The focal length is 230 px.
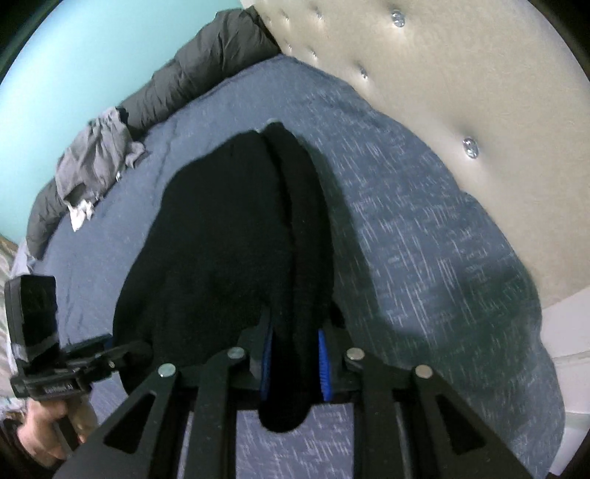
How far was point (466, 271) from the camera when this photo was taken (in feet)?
0.440

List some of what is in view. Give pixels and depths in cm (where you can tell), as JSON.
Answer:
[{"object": "teal wall", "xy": [81, 48]}, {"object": "dark rolled duvet", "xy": [207, 70], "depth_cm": 50.3}, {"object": "crumpled grey garment", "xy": [96, 162]}]

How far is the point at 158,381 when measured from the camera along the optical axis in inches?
2.23

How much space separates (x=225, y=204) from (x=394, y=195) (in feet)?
0.504

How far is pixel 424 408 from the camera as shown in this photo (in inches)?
1.87

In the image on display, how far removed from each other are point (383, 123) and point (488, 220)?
0.165 meters

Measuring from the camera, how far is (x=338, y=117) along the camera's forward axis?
0.860 ft

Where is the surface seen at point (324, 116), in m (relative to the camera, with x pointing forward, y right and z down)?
(0.274, 0.040, -0.192)

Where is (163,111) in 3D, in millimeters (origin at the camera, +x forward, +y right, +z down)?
(589, -472, -509)

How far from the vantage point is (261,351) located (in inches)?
3.10

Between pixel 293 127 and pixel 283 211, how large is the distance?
0.636ft

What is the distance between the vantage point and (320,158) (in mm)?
236

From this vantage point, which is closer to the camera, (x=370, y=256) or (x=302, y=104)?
(x=370, y=256)

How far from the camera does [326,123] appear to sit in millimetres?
264

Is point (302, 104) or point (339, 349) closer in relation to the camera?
point (339, 349)

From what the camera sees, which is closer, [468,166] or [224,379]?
[224,379]

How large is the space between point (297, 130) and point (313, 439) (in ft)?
1.122

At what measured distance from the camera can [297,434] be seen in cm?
13.0
